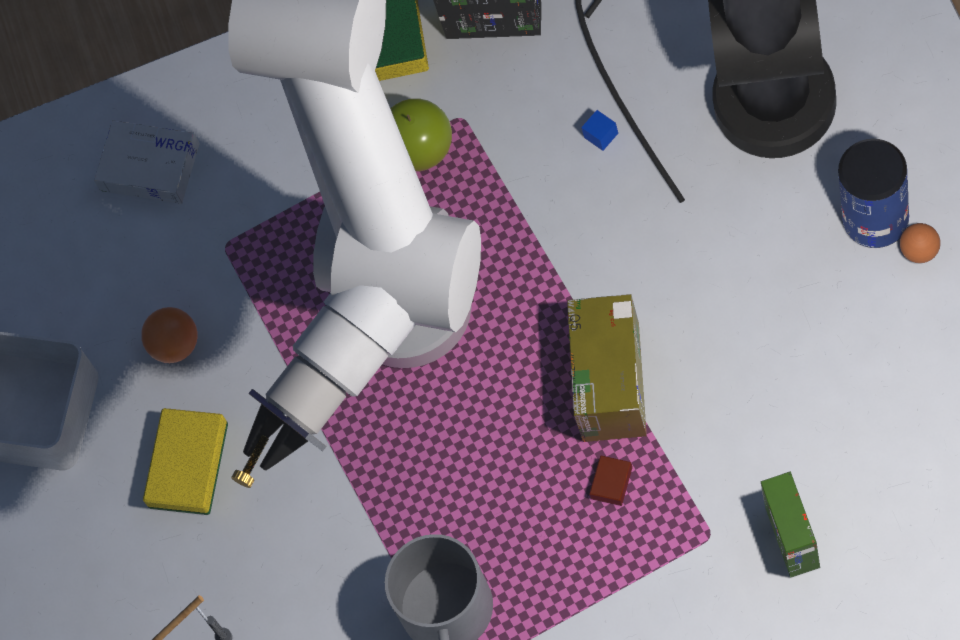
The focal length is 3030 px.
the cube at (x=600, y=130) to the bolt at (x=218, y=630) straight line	0.7 m
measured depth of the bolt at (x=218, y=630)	2.7 m
